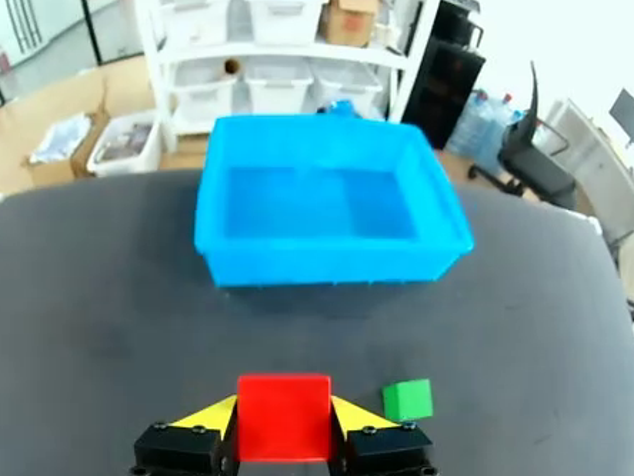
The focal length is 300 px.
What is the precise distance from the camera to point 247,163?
0.34m

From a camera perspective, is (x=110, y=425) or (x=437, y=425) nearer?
(x=110, y=425)

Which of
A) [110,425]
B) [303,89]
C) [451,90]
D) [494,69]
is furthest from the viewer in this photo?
[494,69]

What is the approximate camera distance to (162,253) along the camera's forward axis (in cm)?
26.9

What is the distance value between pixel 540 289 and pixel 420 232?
0.20 meters

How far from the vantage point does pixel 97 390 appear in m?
0.18

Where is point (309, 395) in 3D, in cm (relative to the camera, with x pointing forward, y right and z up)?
(10.1, -0.2, -5.8)

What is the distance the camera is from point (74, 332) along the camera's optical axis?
0.20 metres

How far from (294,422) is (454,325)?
0.23 metres

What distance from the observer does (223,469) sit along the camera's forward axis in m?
0.07

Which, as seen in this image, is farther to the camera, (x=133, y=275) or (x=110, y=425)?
(x=133, y=275)

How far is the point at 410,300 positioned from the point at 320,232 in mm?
112

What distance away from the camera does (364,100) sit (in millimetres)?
1339

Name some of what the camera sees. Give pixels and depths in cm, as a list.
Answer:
- small red cube (284, 418): 9.5 cm

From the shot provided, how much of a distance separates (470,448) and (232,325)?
251 millimetres

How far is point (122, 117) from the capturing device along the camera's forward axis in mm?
1254

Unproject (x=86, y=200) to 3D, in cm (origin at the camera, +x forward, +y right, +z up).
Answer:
(29.4, -28.2, 5.9)

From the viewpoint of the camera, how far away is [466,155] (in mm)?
1707
